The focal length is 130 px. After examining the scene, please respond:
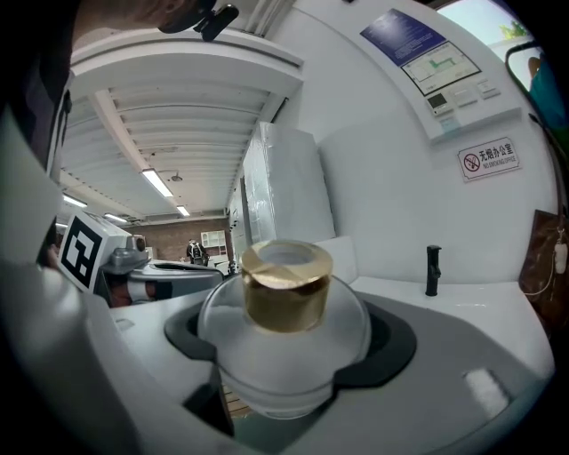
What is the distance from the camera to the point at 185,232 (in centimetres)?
449.6

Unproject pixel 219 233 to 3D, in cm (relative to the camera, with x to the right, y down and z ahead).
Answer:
(-257.6, 30.7, 483.2)

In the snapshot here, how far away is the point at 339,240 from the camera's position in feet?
2.082

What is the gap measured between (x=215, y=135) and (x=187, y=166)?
1010mm

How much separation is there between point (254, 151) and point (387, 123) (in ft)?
2.239

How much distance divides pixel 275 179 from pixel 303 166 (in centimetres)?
19.9

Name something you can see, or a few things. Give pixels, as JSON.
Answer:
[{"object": "round clear bottle", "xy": [284, 355]}]

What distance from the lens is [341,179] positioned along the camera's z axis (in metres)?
0.705

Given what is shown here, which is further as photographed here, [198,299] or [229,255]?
[229,255]

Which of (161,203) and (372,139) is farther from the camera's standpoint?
(161,203)

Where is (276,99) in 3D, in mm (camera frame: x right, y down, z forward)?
(-105, -1272, 1068)

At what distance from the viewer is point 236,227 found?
1219 millimetres

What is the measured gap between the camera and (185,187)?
279.5 cm

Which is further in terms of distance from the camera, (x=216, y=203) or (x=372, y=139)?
(x=216, y=203)

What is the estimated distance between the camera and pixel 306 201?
0.641 metres

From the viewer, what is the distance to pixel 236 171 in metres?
2.689

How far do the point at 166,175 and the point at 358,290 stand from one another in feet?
11.189

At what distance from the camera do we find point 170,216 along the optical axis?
13.899ft
